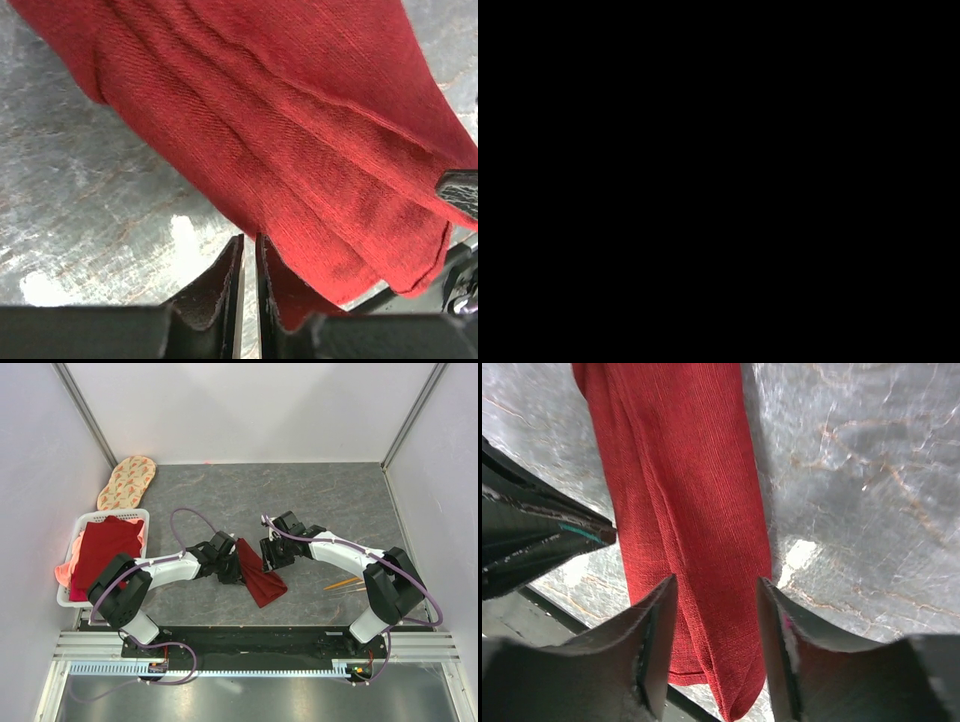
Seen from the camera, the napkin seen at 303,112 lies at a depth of 12 cm.
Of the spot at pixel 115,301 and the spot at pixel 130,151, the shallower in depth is the spot at pixel 130,151.
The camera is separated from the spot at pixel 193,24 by 10 cm.
